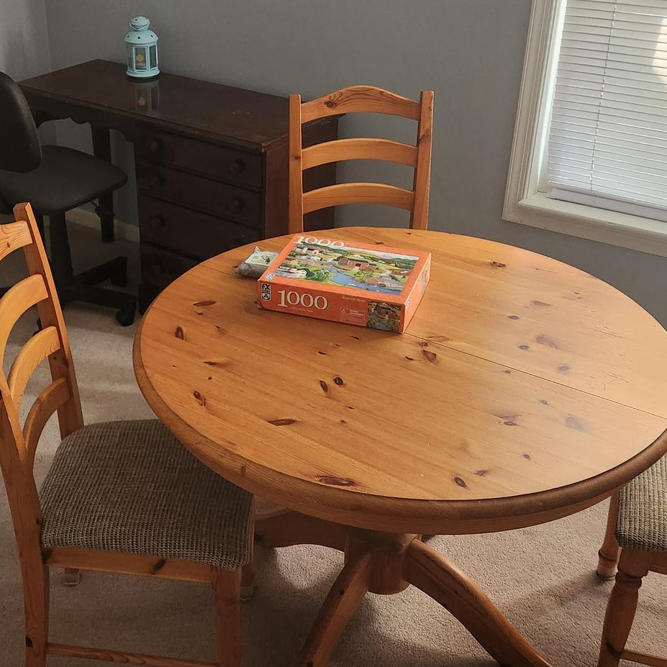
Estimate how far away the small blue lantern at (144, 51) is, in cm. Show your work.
Edge pixels: (140, 16), (143, 79)
Actual size ≈ 23.6 cm
Size in the image = √((143 − 140)² + (79 − 16)²) = 63 px
Focal length ≈ 980 px
Distance = focal length × actual size ÷ size in the image = 980 × 23.6 ÷ 63 = 367.1 cm
